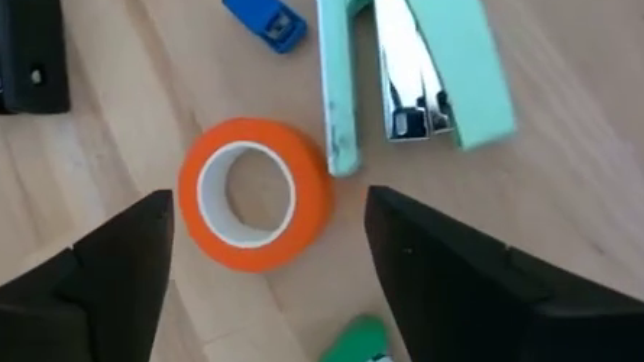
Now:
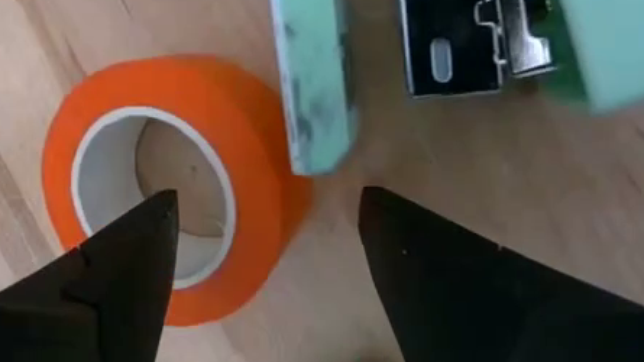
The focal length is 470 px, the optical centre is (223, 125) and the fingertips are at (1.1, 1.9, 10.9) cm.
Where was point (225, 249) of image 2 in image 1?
[285, 224]
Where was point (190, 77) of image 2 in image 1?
[277, 127]
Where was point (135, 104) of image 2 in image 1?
[245, 139]
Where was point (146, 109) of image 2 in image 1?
[251, 141]
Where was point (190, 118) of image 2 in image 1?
[275, 146]
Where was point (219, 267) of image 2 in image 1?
[280, 235]
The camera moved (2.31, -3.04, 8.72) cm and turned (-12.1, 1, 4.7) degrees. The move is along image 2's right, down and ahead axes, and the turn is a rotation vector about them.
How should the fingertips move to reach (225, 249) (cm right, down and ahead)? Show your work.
Same point in image 1: (285, 224)
Lens distortion: small
With the camera's turn undone = (285, 224) rotated by (12.1, -1, -4.7) degrees = (279, 118)
Shift in y = 118 − 249 = -131 px
Pixels from centre = 118 − 125 = -7 px
Depth = (focal length × move down − pixels from centre × move ahead) ÷ shift = (470 × (-3.04) − (-7) × 8.72) ÷ (-131) = (-1428.8 − (-61.04)) ÷ (-131) = -1367.76 ÷ (-131) = 10.4 cm
Right of the camera = (x − centre x) × depth ÷ focal length = (225 − 223) × 10.4 ÷ 470 = 0.0 cm
Down from the camera = (y − centre y) × depth ÷ focal length = (249 − 125) × 10.4 ÷ 470 = 2.7 cm
Offset = (right, down, depth) − fingertips = (0.0, 2.7, 10.4) − (1.1, 1.9, 10.9) = (-1.1, 0.8, -0.5) cm
Is that point where the fingertips would close? yes
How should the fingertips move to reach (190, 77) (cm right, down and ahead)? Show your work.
Same point in image 1: (277, 127)
Lens distortion: small
With the camera's turn undone = (277, 127) rotated by (12.1, -1, -4.7) degrees = (266, 22)
Shift in x = 266 − 190 = 76 px
Pixels from centre = 266 − 223 = 43 px
Depth = (focal length × move right − pixels from centre × move ahead) ÷ shift = (470 × 2.31 − 43 × 8.72) ÷ 76 = (1085.7 − 374.96) ÷ 76 = 710.74 ÷ 76 = 9.4 cm
Right of the camera = (x − centre x) × depth ÷ focal length = (190 − 223) × 9.4 ÷ 470 = -0.7 cm
Down from the camera = (y − centre y) × depth ÷ focal length = (77 − 125) × 9.4 ÷ 470 = -1.0 cm
Offset = (right, down, depth) − fingertips = (-0.7, -1.0, 9.4) − (1.1, 1.9, 10.9) = (-1.8, -2.9, -1.5) cm
Is that point where the fingertips would close? no
